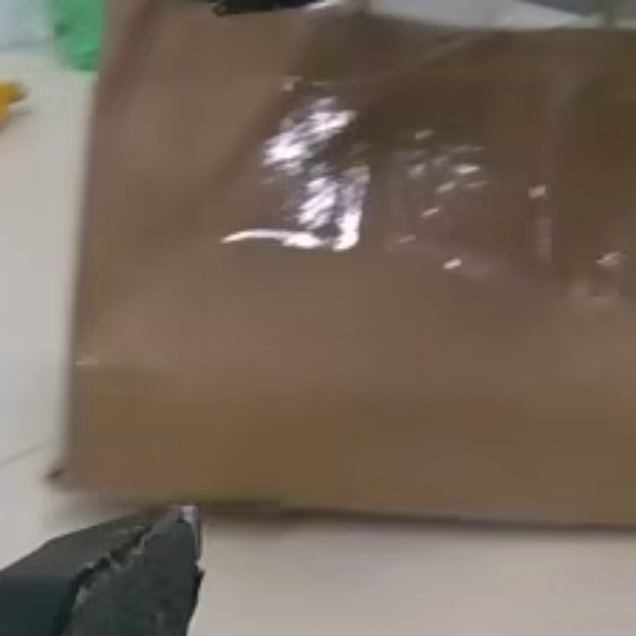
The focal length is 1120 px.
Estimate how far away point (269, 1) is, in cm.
21.5
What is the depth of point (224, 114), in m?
0.26
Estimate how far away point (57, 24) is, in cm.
64.9
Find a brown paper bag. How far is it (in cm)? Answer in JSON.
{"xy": [569, 275], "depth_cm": 27.0}
